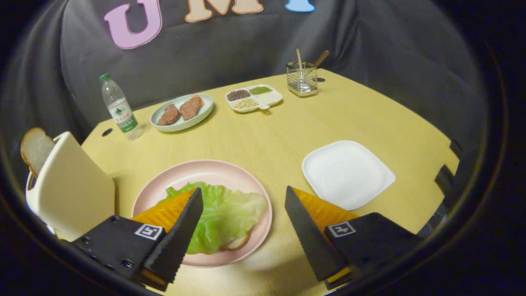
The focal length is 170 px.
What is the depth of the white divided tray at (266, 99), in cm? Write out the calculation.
True size ≈ 17.2 cm
Opposite edges: (227, 102), (281, 94)
Size in the image = √((281 − 227)² + (102 − 94)²) = 55 px
Distance = focal length × true size / size in the image = 170 × 17.2 / 55 = 53.2 cm
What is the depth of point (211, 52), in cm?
68.6
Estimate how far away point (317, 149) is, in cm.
27.9
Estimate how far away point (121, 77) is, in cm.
61.0
